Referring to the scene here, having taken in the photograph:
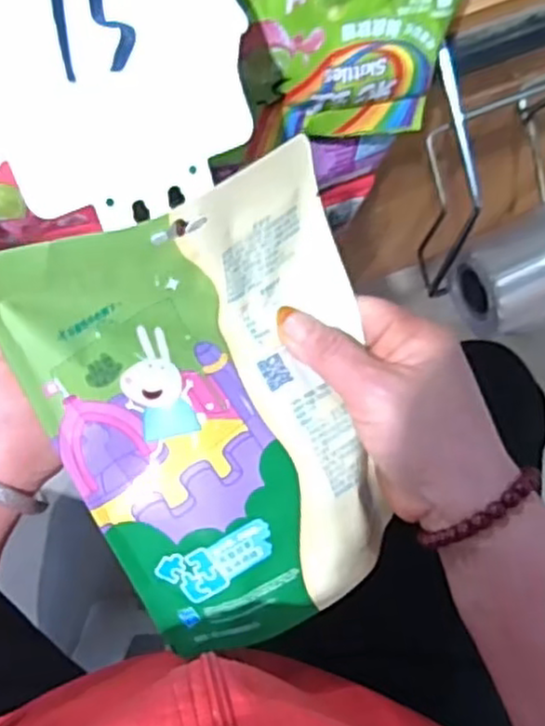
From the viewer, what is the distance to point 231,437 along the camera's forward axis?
0.317m

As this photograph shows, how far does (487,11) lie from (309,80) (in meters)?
0.149

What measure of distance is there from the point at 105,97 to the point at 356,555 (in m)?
0.228

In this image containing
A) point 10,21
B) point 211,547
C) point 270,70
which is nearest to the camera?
point 10,21

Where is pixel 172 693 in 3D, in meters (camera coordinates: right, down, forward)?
(-0.035, 0.117, 0.239)

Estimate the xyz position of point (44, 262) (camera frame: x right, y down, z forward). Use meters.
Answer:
(-0.090, -0.039, 0.283)

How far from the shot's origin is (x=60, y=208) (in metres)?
0.289

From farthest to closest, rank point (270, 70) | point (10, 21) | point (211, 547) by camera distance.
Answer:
point (270, 70) → point (211, 547) → point (10, 21)

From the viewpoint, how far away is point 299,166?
34.2 centimetres

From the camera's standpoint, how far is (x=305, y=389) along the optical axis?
0.346 m

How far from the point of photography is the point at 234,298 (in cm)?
33.7

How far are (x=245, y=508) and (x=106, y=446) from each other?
2.68 inches

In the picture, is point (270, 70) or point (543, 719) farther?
point (270, 70)

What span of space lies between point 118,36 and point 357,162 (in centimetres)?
27.9

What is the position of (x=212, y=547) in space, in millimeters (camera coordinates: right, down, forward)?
(-27, 83, 313)

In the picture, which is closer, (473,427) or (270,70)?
(473,427)

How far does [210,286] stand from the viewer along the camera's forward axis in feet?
1.070

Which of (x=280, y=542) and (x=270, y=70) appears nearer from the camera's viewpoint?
(x=280, y=542)

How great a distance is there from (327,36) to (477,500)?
25.5cm

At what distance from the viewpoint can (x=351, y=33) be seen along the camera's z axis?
411 millimetres

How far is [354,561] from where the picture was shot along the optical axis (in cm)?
33.9

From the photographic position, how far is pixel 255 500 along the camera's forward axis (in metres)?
0.320

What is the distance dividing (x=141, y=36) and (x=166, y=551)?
0.695 ft
